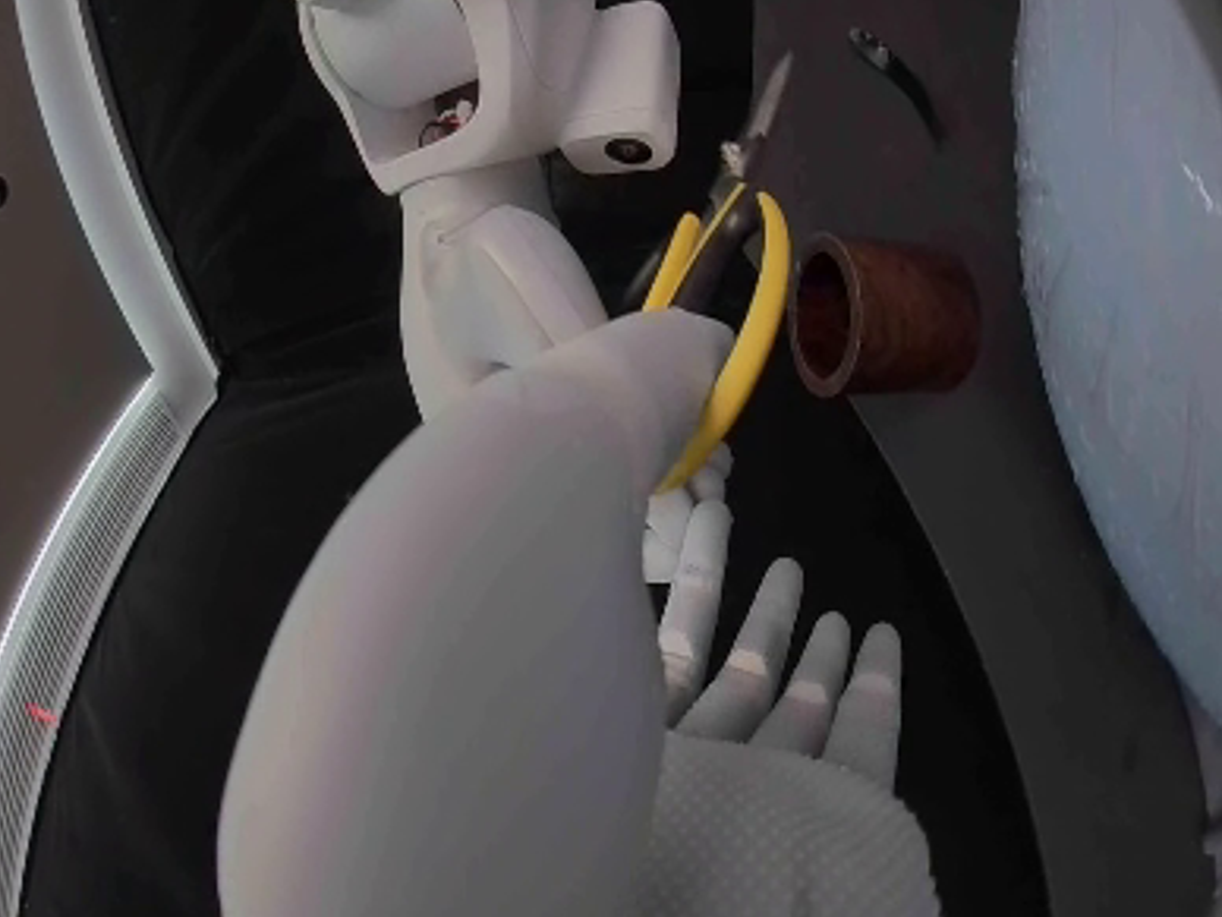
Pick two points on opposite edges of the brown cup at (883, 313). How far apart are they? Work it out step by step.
Physical size: about 7.1 cm
Endpoints: (883, 244), (883, 392)
Size in the image = 392 - 244 = 148 px
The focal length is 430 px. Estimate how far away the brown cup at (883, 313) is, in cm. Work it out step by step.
Depth = focal length * physical size / size in the image = 430 * 7.1 / 148 = 20.6 cm
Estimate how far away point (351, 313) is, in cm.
113.5
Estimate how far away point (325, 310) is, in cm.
112.4
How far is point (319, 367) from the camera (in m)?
1.147
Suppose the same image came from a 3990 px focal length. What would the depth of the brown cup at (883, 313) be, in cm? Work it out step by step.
Depth = focal length * physical size / size in the image = 3990 * 7.1 / 148 = 191.4 cm
